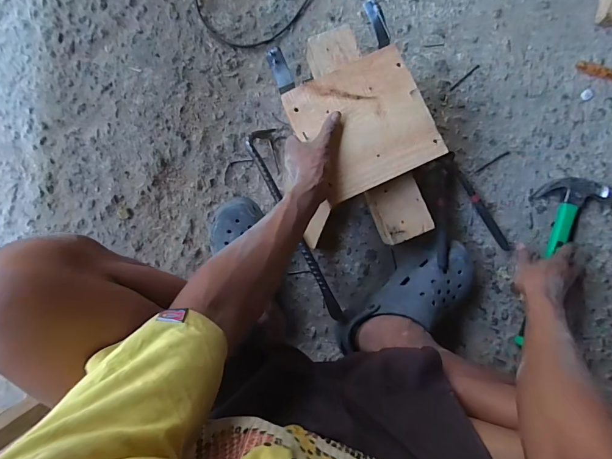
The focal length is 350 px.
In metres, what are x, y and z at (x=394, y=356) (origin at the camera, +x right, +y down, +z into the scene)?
(0.129, 0.186, 0.526)

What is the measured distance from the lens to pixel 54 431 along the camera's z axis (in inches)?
7.78

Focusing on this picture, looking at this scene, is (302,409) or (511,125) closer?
(302,409)

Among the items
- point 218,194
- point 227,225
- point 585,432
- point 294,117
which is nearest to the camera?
point 585,432

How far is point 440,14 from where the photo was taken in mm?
686

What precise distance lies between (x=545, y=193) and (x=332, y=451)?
62.1 cm

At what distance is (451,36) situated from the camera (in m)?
0.686

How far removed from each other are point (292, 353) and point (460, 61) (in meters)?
0.622

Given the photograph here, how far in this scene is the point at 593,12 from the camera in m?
0.670

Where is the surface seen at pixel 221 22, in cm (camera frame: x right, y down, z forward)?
(-17.4, -42.4, 69.8)

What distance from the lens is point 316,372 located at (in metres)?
0.490

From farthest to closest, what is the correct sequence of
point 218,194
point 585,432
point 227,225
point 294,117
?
point 218,194 → point 227,225 → point 294,117 → point 585,432

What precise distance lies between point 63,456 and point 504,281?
715 millimetres

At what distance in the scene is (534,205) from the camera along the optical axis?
26.86 inches

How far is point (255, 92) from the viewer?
698 mm

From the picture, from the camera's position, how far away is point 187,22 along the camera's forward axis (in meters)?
0.700

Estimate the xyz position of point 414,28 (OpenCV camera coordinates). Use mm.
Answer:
(212, -398, 690)

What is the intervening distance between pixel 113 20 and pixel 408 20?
608 mm

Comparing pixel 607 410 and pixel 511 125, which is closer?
pixel 607 410

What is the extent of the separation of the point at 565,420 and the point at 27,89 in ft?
3.422

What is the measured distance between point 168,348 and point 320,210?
16.17 inches

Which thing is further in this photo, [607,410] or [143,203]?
[143,203]

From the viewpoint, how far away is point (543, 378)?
0.426 m
